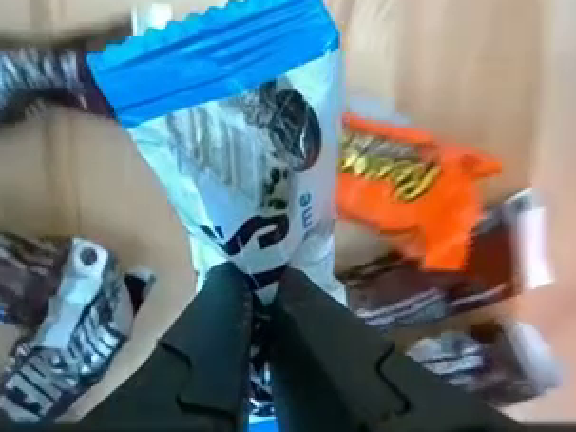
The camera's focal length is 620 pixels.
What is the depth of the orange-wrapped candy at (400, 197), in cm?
16.9
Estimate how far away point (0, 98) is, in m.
0.15
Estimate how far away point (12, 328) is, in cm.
18.4
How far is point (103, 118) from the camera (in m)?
0.17
